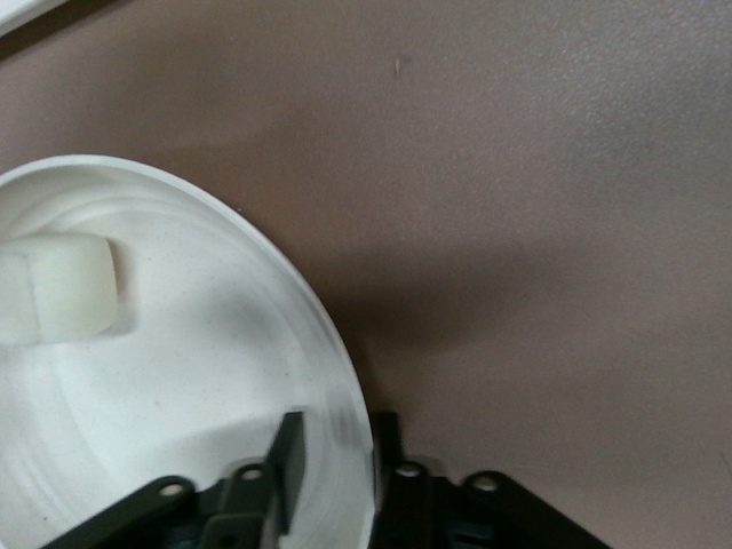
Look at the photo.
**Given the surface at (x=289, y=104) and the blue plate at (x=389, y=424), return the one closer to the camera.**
This image doesn't seem to have a blue plate in it.

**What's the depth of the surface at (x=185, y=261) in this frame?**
About 16.0cm.

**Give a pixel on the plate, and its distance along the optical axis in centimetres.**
(x=173, y=378), 17.6cm

